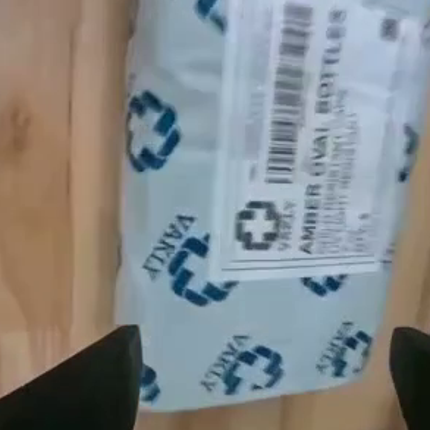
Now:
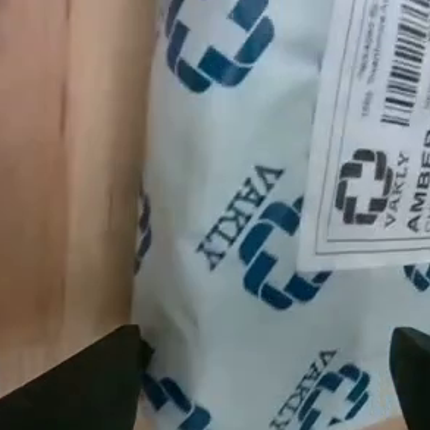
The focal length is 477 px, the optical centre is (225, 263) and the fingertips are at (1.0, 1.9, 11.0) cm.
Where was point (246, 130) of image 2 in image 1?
[168, 194]
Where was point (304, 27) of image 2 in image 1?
[201, 131]
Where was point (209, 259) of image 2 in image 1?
[149, 273]
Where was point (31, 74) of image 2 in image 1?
[48, 161]
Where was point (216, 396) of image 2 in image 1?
[158, 361]
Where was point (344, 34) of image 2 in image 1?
[228, 133]
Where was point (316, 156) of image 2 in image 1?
[217, 208]
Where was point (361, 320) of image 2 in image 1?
[268, 315]
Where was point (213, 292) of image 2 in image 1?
[152, 294]
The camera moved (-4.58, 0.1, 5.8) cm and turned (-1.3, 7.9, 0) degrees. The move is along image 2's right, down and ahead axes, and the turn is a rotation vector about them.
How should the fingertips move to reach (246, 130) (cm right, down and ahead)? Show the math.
Match in image 1: (168, 194)
Lens distortion: small
With the camera's turn undone = (168, 194) rotated by (1.3, -7.9, 0) degrees = (99, 181)
Shift in x = 99 - 246 = -147 px
Pixels from centre = 99 - 225 = -126 px
Depth = (focal length * move right - pixels from centre * move ahead) / shift = (477 * (-4.58) - (-126) * 5.8) / (-147) = (-2184.66 - (-730.8)) / (-147) = -1453.86 / (-147) = 9.9 cm
Right of the camera = (x - centre x) * depth / focal length = (246 - 225) * 9.9 / 477 = 0.4 cm
Down from the camera = (y - centre y) * depth / focal length = (130 - 263) * 9.9 / 477 = -2.8 cm
From the fingertips = (right, down, depth) - fingertips = (0.4, -2.8, 9.9) - (1.0, 1.9, 11.0) = (-0.6, -4.7, -1.1) cm
Between the fingers? no
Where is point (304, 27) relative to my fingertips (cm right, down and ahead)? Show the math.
Match in image 1: (201, 131)
Lens distortion: small
With the camera's turn undone = (201, 131) rotated by (1.3, -7.9, 0) degrees = (134, 117)
Shift in x = 134 - 304 = -170 px
Pixels from centre = 134 - 225 = -91 px
Depth = (focal length * move right - pixels from centre * move ahead) / shift = (477 * (-4.58) - (-91) * 5.8) / (-170) = (-2184.66 - (-527.8)) / (-170) = -1656.86 / (-170) = 9.7 cm
Right of the camera = (x - centre x) * depth / focal length = (304 - 225) * 9.7 / 477 = 1.6 cm
Down from the camera = (y - centre y) * depth / focal length = (27 - 263) * 9.7 / 477 = -4.8 cm
From the fingertips = (right, down, depth) - fingertips = (1.6, -4.8, 9.7) - (1.0, 1.9, 11.0) = (0.6, -6.7, -1.3) cm
Between the fingers? no
